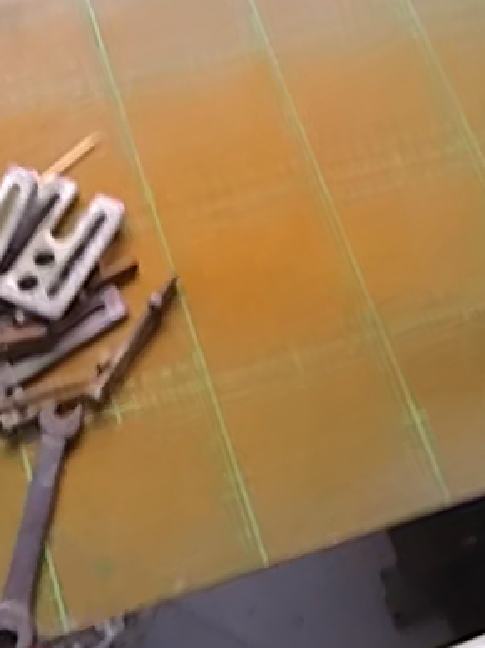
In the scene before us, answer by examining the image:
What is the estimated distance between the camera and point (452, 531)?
3.355 ft

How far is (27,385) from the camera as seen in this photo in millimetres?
518

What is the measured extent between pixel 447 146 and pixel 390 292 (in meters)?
0.10

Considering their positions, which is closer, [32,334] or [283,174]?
[32,334]

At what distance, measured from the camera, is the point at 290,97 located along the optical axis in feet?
1.95

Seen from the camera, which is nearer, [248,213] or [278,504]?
[278,504]

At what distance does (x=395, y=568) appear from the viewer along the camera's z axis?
1.03 metres

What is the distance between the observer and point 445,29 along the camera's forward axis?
61.8 centimetres

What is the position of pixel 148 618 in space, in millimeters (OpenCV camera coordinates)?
(-99, 309, 1062)

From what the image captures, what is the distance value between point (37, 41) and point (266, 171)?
0.547 ft

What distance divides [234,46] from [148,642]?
26.93 inches

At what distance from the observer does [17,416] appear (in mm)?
513

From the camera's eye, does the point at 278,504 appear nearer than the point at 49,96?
Yes

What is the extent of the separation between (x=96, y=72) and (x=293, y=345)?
0.681 ft

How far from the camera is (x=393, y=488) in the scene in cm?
51.6

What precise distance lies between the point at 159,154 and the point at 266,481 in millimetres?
200

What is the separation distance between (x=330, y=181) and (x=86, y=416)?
20.4 cm

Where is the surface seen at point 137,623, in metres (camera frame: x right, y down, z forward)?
(-0.109, 0.312, 1.056)

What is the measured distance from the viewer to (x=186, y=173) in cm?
57.1

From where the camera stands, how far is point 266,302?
554 millimetres

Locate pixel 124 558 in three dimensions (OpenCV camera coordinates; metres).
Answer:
(-0.059, 0.116, 0.500)
